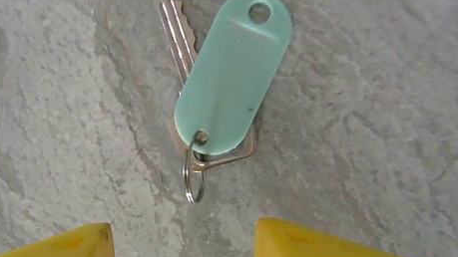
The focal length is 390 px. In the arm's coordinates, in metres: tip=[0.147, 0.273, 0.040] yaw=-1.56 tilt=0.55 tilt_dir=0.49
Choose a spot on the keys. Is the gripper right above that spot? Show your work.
Keys: at (233, 73)
Going straight down, the gripper lands at: (206, 213)
Offset right in the image ≈ 0.009 m
Offset up in the image ≈ 0.042 m
Image right, in the arm's axes = (cos(yaw), sin(yaw)) = (cos(-1.56), sin(-1.56)) = (0.011, -1.000)
Image up, in the arm's axes = (-sin(yaw), cos(yaw)) = (1.000, 0.011)
Move = offset right * image right + offset up * image up = 0.009 * (0.011, -1.000) + 0.042 * (1.000, 0.011) = (0.042, -0.009) m
Goal = tip + move = (0.147, 0.273) + (0.042, -0.009) = (0.189, 0.264) m
Length of the move = sqrt(0.042^2 + (-0.009)^2) = 0.043 m
Lined up (within 0.02 m)? 0.043 >= 0.02, so no
